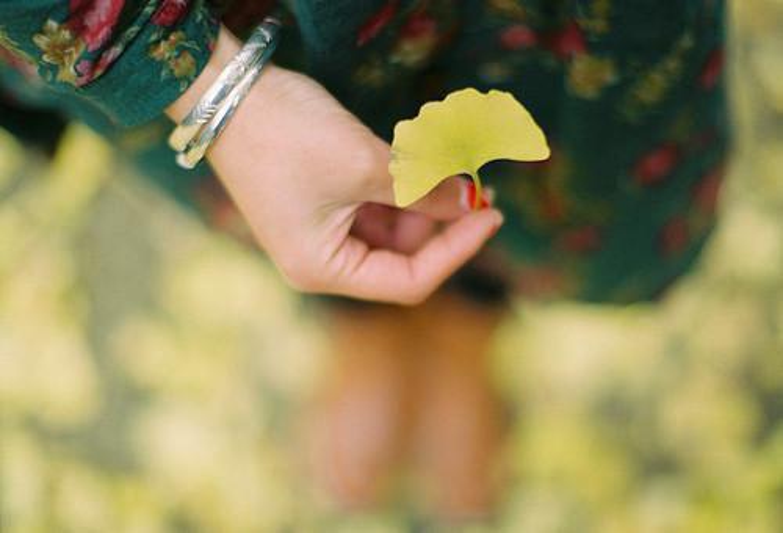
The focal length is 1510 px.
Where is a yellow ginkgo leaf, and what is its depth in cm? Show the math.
Location: (461, 141)
Edge pixels: (389, 166), (531, 116)
Apparent size = sqrt((531 - 389)^2 + (166 - 116)^2) = 151 px
Actual size ≈ 5.2 cm
Depth = focal length * actual size / apparent size = 1510 * 5.2 / 151 = 52.0 cm
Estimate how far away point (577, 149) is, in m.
0.669
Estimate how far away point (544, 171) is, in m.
0.706
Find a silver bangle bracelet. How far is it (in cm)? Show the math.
Location: (224, 96)
Edge pixels: (177, 163), (277, 21)
Apparent size = sqrt((277 - 177)^2 + (163 - 21)^2) = 174 px
Actual size ≈ 6.4 cm
Depth = focal length * actual size / apparent size = 1510 * 6.4 / 174 = 55.5 cm
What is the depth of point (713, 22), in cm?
61.0
